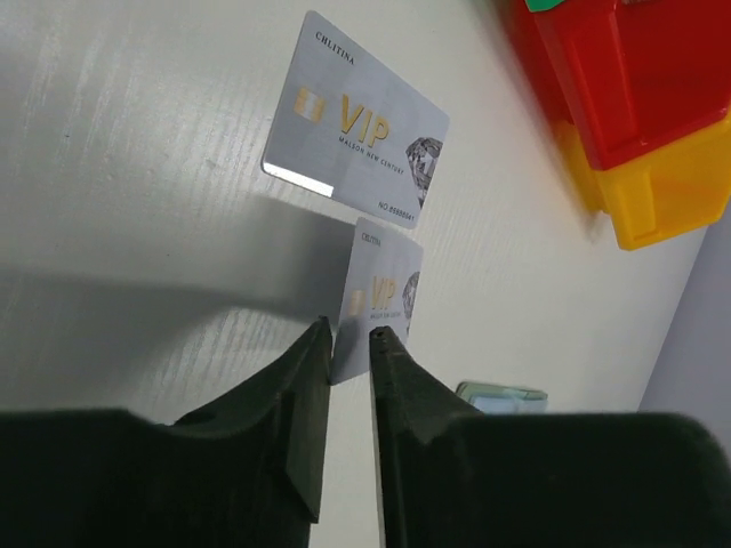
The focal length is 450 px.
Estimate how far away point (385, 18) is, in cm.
16.2
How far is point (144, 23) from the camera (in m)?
0.111
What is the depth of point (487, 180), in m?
0.238
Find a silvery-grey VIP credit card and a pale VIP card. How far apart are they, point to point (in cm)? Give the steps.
Silvery-grey VIP credit card: pixel (356, 137), depth: about 16.8 cm
Pale VIP card: pixel (382, 282), depth: about 17.3 cm
Gap across the image: about 5.5 cm
Depth gap = 17.3 - 16.8 = 0.5 cm
Total distance = sqrt(gap across the image^2 + depth gap^2) = sqrt(5.5^2 + 0.5^2) = 5.5 cm
